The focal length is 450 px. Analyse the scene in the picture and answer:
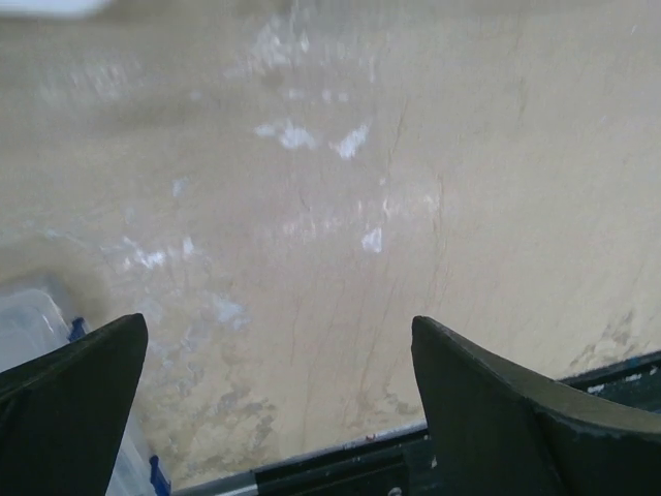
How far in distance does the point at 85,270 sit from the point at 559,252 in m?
0.348

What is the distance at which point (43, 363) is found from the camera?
9.3 cm

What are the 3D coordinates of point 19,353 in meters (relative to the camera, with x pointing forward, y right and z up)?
(0.248, -0.184, -0.063)

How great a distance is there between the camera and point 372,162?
0.288 metres

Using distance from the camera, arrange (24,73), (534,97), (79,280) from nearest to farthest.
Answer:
(24,73), (79,280), (534,97)

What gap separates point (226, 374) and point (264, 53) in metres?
0.213

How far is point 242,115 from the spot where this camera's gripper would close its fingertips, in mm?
148

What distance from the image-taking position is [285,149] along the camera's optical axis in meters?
0.266

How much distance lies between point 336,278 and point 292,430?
0.446ft

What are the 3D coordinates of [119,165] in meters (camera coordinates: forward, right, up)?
(0.239, -0.118, 0.046)

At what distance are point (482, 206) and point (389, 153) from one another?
0.087 m

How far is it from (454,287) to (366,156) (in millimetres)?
131

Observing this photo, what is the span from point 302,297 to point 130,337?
184 millimetres

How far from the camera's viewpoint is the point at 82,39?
212 mm

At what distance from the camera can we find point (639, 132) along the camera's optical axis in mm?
348

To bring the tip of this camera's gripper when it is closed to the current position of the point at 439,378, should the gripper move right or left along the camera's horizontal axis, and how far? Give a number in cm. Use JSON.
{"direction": "right", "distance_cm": 4.6}

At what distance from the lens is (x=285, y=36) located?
0.243 metres

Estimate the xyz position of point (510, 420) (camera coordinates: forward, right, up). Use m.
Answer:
(0.081, 0.032, -0.031)

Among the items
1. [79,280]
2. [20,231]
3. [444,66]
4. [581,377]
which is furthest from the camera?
[581,377]

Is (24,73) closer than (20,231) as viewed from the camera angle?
Yes

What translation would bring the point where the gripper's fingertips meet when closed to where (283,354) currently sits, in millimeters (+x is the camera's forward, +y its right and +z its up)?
(176, -17, -53)

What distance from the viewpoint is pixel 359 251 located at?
0.310 metres

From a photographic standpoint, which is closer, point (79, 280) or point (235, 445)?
point (79, 280)

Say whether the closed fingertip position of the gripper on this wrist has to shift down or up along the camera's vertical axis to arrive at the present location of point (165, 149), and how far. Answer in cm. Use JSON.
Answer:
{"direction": "up", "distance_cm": 8.0}

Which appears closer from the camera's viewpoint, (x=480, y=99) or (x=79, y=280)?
(x=79, y=280)

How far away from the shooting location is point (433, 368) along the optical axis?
0.124 metres

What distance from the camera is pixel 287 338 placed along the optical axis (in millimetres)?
318
